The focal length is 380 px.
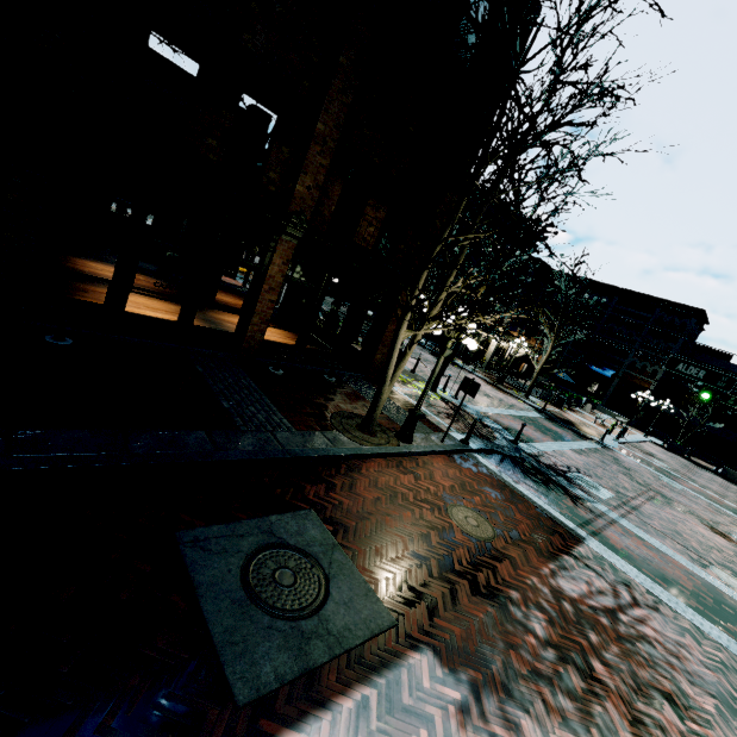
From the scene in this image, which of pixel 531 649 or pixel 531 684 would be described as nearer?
pixel 531 684

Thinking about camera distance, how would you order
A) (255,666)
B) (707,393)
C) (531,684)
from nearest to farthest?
(255,666), (531,684), (707,393)

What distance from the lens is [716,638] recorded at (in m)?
7.14

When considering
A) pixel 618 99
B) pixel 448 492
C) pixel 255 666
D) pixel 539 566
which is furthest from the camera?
pixel 618 99

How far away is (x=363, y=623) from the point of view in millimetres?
4392

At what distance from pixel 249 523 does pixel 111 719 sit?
95.4 inches

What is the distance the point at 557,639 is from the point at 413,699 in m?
2.82

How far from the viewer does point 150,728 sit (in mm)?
2823

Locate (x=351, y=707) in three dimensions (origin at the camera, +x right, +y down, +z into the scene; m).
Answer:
(-0.15, 3.13, 3.50)

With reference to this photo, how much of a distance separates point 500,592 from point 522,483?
5.30 m

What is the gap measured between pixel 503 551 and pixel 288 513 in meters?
4.10

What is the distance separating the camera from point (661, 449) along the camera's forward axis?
30.8 meters

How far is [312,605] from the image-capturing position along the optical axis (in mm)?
4340

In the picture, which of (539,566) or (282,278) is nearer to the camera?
(539,566)

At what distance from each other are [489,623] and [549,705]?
1.01 m

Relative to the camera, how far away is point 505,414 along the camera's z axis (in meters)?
18.8

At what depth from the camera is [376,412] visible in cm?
925

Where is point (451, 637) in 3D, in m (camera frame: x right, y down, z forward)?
(1.03, 3.34, 4.72)

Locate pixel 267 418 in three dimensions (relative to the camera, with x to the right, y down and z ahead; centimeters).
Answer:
(-211, 106, 793)

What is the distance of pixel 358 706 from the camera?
11.6 ft

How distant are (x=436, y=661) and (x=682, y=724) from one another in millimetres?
3545

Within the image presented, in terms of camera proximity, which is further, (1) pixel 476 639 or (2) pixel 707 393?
(2) pixel 707 393

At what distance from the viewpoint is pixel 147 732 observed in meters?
2.79
